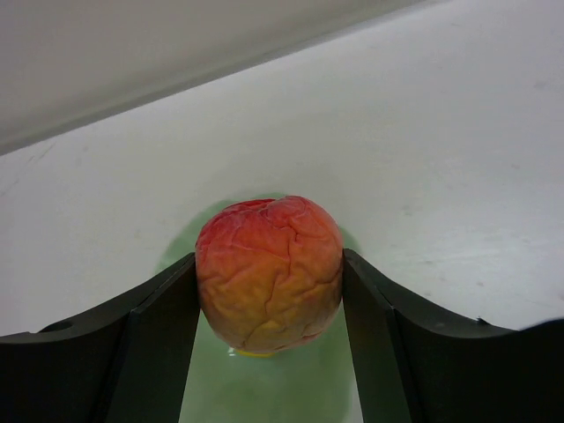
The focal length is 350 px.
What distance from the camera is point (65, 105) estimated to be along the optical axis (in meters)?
0.547

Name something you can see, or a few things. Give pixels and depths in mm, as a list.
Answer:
- bowl (264, 392): 335 mm
- pear (252, 349): 130 mm

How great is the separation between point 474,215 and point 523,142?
8.6 cm

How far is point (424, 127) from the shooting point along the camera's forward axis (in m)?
0.364

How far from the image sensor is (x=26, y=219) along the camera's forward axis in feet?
1.796

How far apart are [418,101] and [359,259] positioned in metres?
0.307

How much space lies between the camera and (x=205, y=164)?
1.481 feet

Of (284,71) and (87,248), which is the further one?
(87,248)

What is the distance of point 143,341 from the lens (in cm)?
8.5

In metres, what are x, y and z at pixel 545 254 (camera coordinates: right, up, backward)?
(0.225, -0.034, -0.294)

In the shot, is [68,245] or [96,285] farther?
[68,245]

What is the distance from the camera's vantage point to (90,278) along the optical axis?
0.465m

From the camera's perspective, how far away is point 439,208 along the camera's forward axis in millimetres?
336

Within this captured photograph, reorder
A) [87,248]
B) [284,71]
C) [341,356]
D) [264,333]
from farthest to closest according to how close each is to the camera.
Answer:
[87,248] → [284,71] → [341,356] → [264,333]

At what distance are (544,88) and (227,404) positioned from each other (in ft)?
1.446

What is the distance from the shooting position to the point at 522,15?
363 millimetres

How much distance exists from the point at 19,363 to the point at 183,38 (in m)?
0.475

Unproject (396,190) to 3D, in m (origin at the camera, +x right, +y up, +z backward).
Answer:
(0.115, 0.024, -0.355)
